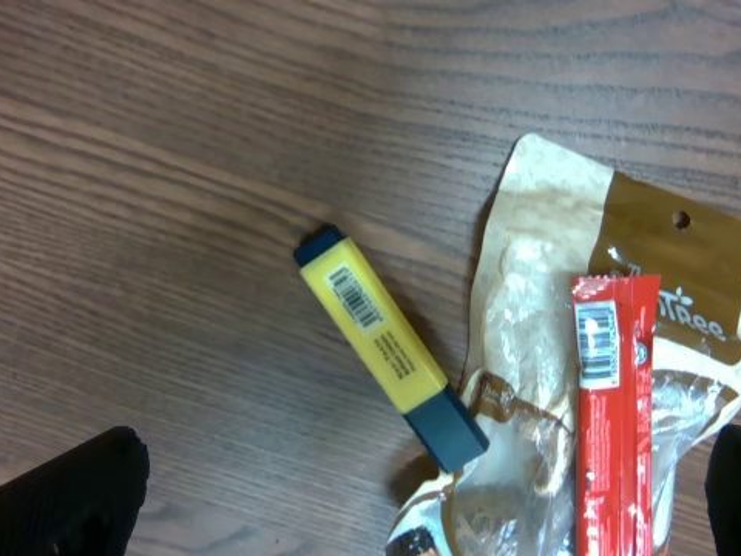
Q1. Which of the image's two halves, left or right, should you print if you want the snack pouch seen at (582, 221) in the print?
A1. Right.

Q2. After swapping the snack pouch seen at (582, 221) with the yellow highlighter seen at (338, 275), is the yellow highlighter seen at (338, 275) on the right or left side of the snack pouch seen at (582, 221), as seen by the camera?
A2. Right.

